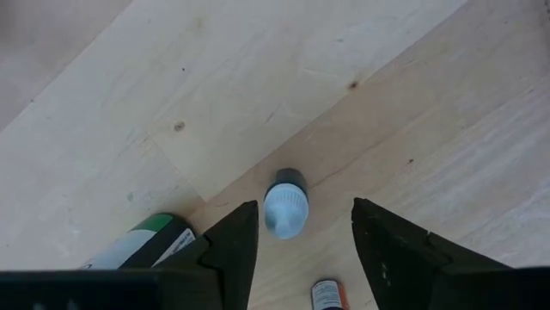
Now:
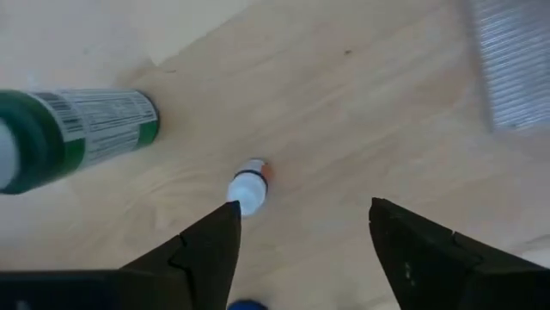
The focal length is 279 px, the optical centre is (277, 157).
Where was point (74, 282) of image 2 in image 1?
on the gripper
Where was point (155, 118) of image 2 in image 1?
hidden
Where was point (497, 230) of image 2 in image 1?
out of view
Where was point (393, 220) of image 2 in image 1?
on the gripper
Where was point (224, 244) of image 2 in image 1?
on the gripper
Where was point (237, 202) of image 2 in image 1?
on the gripper
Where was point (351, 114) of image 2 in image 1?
hidden
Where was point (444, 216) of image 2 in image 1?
out of view
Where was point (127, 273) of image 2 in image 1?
on the gripper
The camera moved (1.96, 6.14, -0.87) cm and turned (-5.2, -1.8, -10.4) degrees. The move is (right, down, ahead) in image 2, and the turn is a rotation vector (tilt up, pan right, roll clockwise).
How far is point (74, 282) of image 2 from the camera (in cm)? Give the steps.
Same point in image 1: it moves with the camera, so can't triangulate
Depth ~ 3.5 cm
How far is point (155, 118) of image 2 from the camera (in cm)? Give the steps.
Same point in image 1: hidden, so can't triangulate
Depth ~ 15.6 cm
